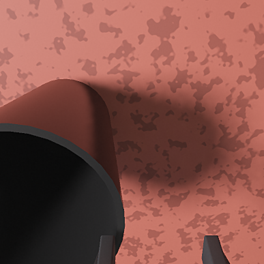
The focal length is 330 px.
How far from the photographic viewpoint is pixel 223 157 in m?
0.240

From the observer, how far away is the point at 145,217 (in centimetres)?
26.1

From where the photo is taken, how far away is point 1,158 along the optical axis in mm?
189

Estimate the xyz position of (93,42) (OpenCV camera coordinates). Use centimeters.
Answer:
(-2.4, -5.6, 20.8)

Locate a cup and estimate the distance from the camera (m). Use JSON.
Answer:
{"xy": [23, 192], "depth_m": 0.191}

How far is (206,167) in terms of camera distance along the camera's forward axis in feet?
0.798

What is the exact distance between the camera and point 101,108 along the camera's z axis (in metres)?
0.195

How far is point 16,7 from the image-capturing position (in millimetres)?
200

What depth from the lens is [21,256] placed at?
15.8cm

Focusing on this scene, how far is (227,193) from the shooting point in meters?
0.253

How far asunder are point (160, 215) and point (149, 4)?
6.17 inches

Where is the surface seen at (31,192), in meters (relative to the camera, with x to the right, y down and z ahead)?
(-0.060, 0.036, 0.195)
